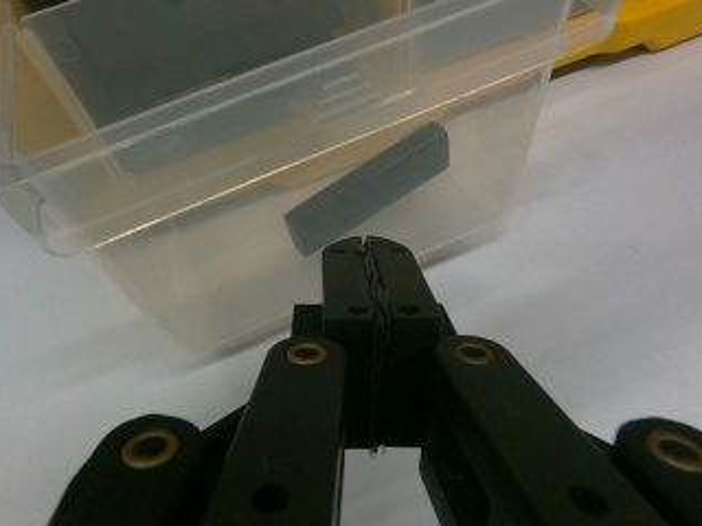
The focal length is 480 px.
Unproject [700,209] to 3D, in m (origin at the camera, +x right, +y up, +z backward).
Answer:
(0.126, 0.019, -0.180)

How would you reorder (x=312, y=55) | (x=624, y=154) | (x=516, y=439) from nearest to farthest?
1. (x=516, y=439)
2. (x=312, y=55)
3. (x=624, y=154)

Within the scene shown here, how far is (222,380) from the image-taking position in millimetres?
155

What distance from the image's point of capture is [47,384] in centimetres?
16.1

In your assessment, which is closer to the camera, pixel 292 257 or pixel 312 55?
pixel 312 55

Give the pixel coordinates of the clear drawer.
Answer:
(273, 165)

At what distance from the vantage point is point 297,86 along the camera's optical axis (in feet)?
0.28

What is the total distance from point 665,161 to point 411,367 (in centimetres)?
17.1

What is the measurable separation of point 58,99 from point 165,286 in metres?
0.07

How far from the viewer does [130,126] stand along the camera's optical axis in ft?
0.26

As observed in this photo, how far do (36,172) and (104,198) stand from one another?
0.01 meters

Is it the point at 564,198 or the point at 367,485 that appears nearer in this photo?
the point at 367,485

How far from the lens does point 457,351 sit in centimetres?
7.6

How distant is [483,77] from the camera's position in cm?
10.3

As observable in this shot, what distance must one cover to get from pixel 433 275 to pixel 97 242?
0.380ft

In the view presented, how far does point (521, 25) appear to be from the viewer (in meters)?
0.10

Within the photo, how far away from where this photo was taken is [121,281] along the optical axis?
108 millimetres

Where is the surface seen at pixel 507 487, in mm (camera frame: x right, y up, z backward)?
(17, -25, -53)

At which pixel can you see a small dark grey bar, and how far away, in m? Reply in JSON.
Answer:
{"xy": [369, 191], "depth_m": 0.122}
